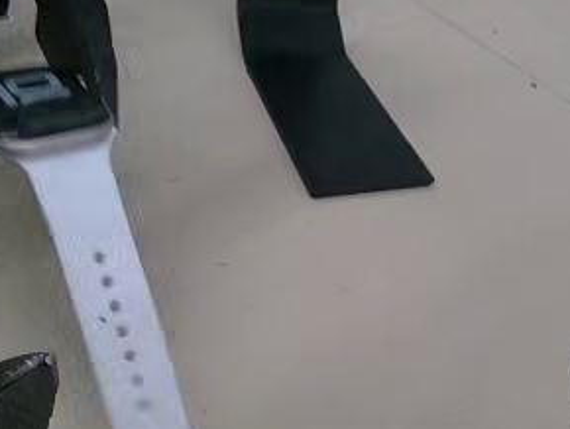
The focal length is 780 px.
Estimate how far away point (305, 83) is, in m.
0.347
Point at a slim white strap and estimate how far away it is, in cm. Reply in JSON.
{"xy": [73, 182], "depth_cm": 19.4}
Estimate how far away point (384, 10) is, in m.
0.412
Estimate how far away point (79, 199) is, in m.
0.194
